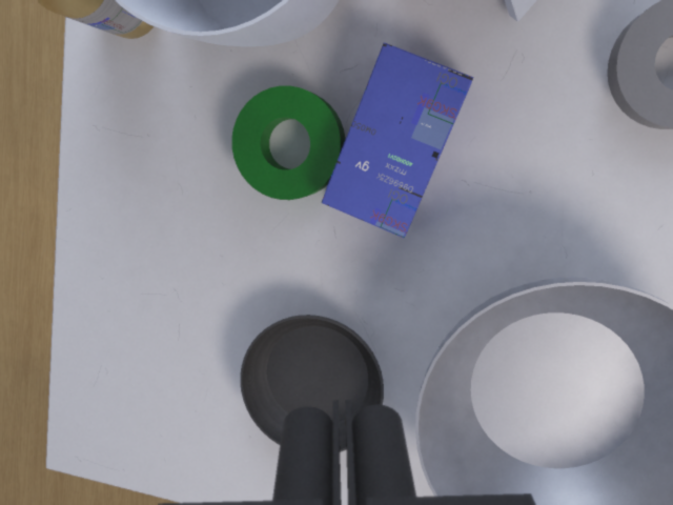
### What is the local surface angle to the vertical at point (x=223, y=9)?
90 degrees

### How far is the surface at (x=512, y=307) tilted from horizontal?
46 degrees

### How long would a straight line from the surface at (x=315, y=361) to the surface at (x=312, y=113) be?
0.163 m

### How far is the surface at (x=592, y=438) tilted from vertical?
90 degrees

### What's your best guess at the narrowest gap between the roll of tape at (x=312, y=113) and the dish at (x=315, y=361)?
0.074 m

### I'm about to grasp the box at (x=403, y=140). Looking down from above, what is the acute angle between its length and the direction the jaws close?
67 degrees

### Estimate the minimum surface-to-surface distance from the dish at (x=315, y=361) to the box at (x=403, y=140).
0.067 m

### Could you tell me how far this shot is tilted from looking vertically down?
14 degrees

